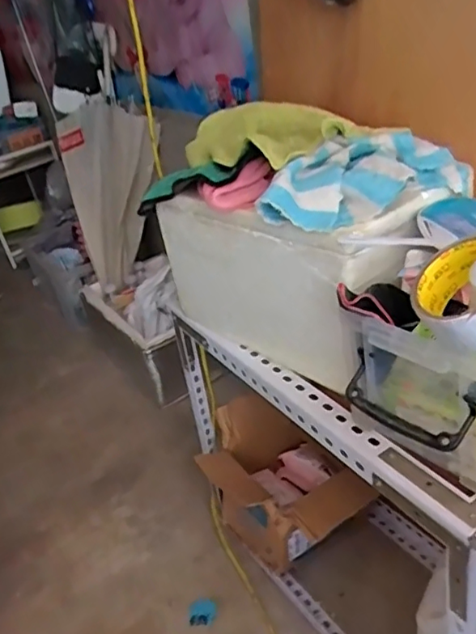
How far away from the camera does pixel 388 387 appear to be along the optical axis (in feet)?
1.838

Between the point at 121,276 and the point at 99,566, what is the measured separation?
817mm

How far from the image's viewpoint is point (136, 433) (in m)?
1.558

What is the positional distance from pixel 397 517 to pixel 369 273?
70.9 centimetres

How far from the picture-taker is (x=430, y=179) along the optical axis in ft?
2.049

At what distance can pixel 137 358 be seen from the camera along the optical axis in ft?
5.476

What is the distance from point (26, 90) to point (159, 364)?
1.710 metres

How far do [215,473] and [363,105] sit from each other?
0.682 m

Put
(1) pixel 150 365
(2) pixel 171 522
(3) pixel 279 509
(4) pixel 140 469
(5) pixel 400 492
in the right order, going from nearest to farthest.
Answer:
(5) pixel 400 492
(3) pixel 279 509
(2) pixel 171 522
(4) pixel 140 469
(1) pixel 150 365

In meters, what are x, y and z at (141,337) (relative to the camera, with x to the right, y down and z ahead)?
(-0.258, 0.055, 1.533)

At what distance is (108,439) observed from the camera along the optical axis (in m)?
1.571

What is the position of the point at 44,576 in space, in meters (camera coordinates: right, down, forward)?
(-0.381, 0.510, 1.124)

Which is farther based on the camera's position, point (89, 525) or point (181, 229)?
point (89, 525)

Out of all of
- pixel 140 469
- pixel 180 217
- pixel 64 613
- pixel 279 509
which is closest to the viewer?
pixel 180 217

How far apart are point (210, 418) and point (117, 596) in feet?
1.242

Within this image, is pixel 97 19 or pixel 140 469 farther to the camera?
pixel 97 19

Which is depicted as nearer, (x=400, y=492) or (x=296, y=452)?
(x=400, y=492)

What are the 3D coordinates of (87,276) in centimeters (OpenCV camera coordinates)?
(-48.0, -13.0, 184.4)

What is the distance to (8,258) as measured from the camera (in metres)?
2.520

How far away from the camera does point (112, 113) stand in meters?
1.706

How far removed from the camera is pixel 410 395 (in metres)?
0.552

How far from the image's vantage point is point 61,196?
2250 mm

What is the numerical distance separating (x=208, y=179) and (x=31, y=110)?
7.585ft
